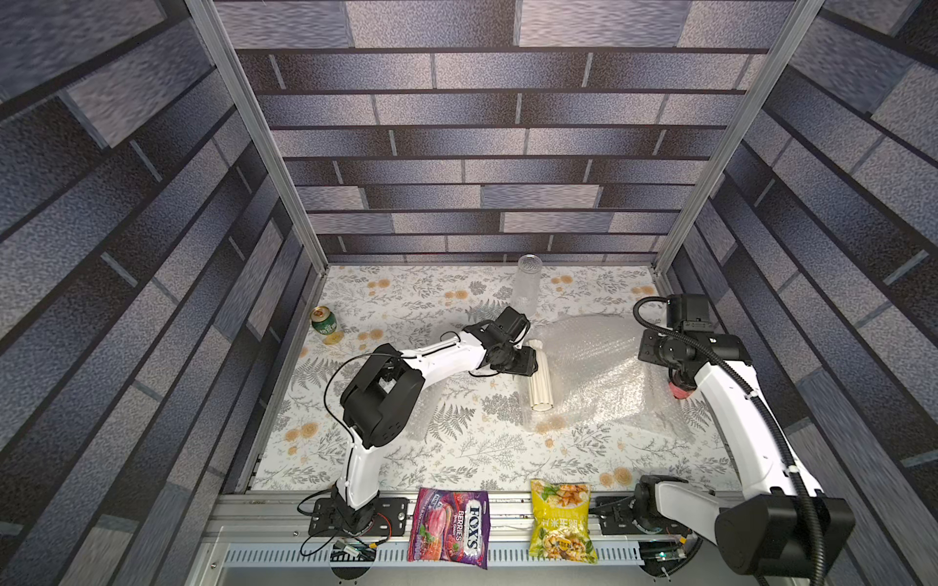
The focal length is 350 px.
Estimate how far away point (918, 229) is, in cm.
53.4
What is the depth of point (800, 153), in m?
0.73
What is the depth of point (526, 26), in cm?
75.4
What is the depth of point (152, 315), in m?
0.61
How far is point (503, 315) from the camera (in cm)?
75.0
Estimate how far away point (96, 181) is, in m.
0.51
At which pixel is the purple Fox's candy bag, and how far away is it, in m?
(454, 525), 0.728 m
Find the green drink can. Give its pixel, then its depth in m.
(324, 321), 0.953 m
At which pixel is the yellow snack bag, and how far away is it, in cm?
(561, 531), 70.0 cm
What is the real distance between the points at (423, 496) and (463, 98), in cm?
92.3
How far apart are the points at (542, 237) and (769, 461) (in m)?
0.89
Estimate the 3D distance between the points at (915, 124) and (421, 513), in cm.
107.4
